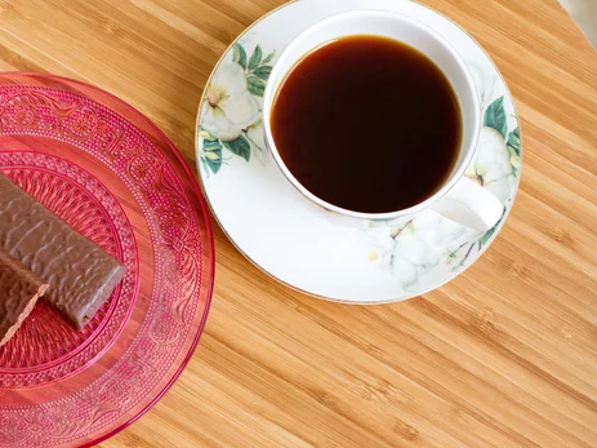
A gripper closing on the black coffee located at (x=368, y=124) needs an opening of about 7.5 cm.
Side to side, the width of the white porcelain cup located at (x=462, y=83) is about 8.7 cm.
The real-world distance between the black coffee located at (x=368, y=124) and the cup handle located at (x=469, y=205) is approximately 5.8 cm.
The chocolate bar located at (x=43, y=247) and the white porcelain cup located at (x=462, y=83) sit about 19.8 cm from each other.
